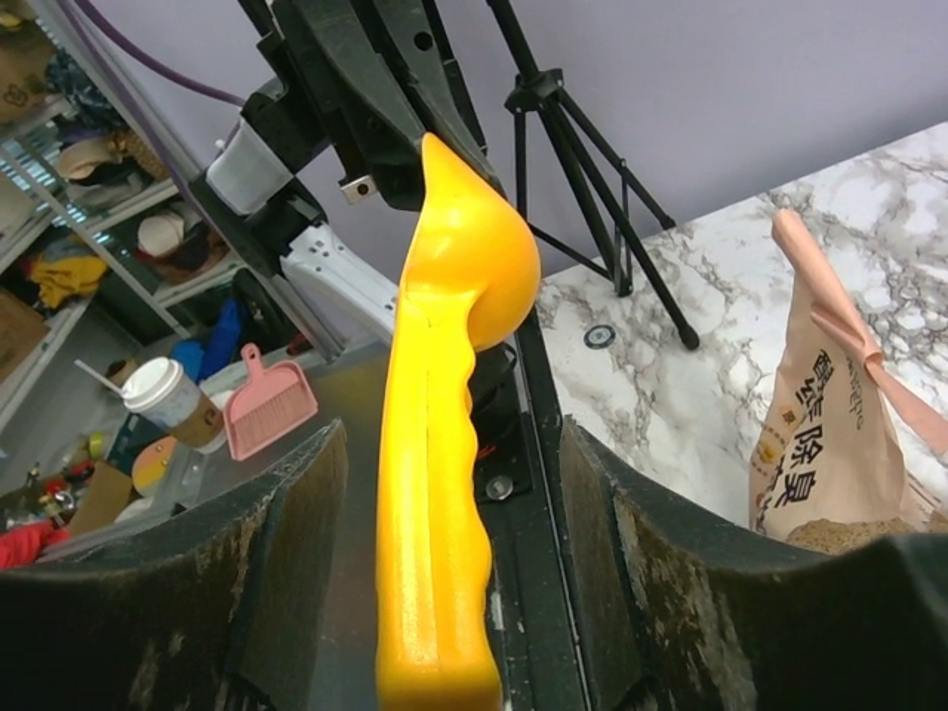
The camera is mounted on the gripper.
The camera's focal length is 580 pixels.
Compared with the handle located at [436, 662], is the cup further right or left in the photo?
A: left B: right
A
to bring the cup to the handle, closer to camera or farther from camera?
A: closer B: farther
A
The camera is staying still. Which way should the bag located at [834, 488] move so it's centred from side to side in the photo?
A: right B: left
B
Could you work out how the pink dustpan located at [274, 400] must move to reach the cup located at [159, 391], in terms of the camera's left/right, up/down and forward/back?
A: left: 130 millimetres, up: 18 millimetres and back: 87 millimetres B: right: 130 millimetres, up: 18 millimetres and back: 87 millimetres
A
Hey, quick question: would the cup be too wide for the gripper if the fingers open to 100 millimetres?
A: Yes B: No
B
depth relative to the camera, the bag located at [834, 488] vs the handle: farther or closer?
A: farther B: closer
A
